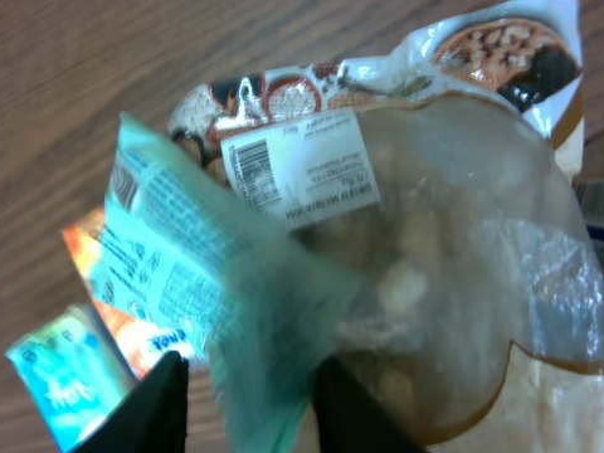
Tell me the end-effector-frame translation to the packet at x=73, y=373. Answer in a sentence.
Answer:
Move 8.4 cm to the left, 6.5 cm down and 6.5 cm forward.
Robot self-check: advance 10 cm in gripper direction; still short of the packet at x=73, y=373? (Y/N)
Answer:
N.
